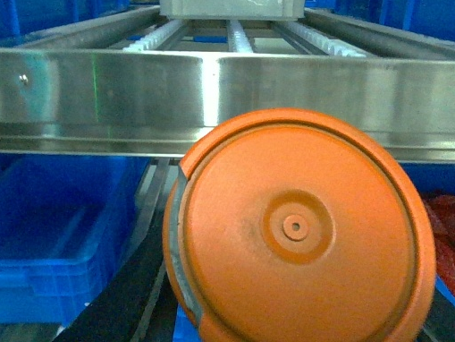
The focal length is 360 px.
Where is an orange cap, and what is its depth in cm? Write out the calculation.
Location: (299, 238)
Edge pixels: (164, 225), (429, 225)
Span in pixels = 429 - 164 = 265 px
Physical span ≈ 4.8 cm
Depth = focal length * physical span / span in pixels = 360 * 4.8 / 265 = 6.5 cm
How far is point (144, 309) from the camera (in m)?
0.064
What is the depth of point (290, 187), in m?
0.064
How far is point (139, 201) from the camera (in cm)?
105.7
